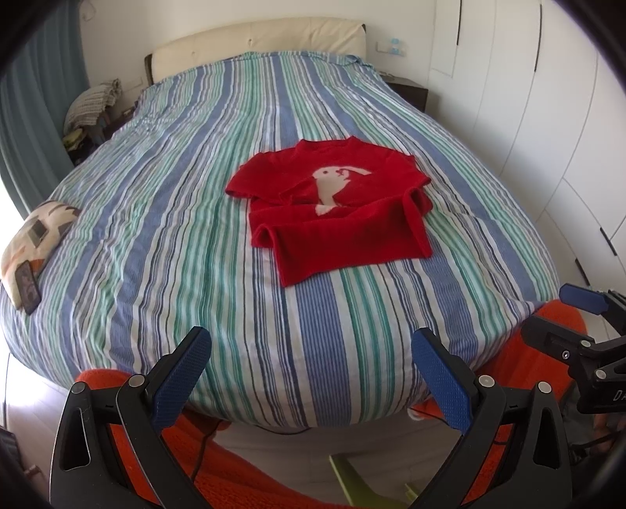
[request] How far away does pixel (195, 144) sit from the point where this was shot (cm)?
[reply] Somewhere near 67.0 cm.
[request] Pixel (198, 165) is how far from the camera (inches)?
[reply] I'd say 22.6 in.
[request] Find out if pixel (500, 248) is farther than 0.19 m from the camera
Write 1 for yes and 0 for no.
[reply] 1
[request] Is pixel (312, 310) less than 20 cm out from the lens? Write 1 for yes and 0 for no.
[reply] 0
